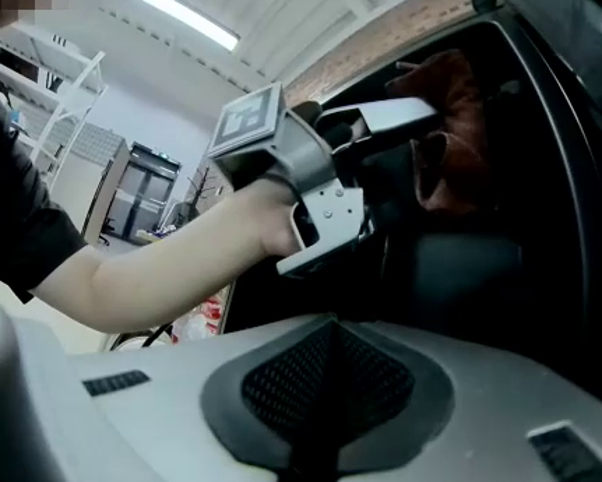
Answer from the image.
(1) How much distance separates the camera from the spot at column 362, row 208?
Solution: 129 millimeters.
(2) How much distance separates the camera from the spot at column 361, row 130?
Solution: 135 millimeters.
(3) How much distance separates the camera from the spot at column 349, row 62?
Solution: 962 millimeters.
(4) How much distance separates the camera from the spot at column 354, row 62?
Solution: 921 millimeters.
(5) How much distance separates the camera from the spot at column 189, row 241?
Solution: 170 millimeters.
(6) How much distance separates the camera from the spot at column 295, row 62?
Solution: 1792 millimeters.
